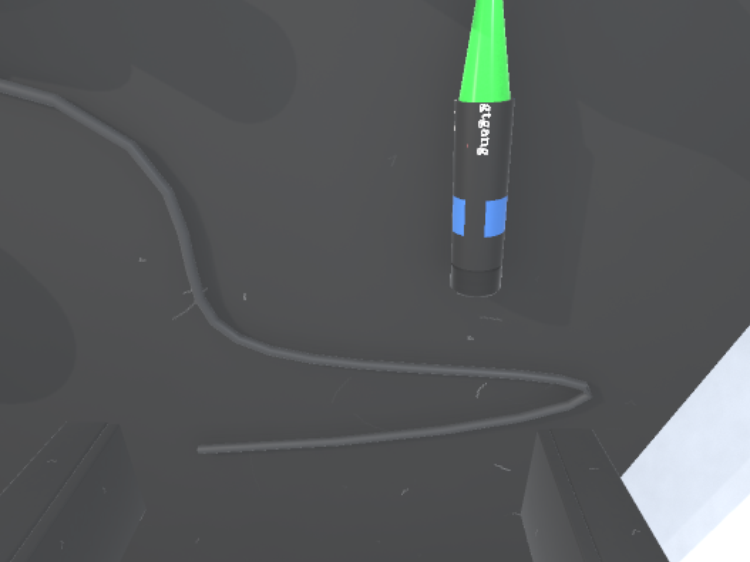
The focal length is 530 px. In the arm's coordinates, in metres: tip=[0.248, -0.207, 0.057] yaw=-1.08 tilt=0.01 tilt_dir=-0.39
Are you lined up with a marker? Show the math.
Marker: at (481, 152)
Where the gripper would land: (358, 246)
Gap right in the picture ≈ 0.040 m
Gap up in the picture ≈ 0.038 m
Picture right, in the arm's axes = (cos(yaw), sin(yaw)) = (cos(-1.08), sin(-1.08)) = (0.471, -0.882)
Picture up, in the arm's axes = (-sin(yaw), cos(yaw)) = (0.882, 0.471)
Move = gap right × picture right + gap up × picture up = 0.040 × (0.471, -0.882) + 0.038 × (0.882, 0.471) = (0.052, -0.017) m
New position = tip + move = (0.248, -0.207) + (0.052, -0.017) = (0.300, -0.224) m
Distance to move = √(0.052² + (-0.017)²) = 0.055 m
Lined up (within 0.02 m)? 0.055 ≥ 0.02, so no
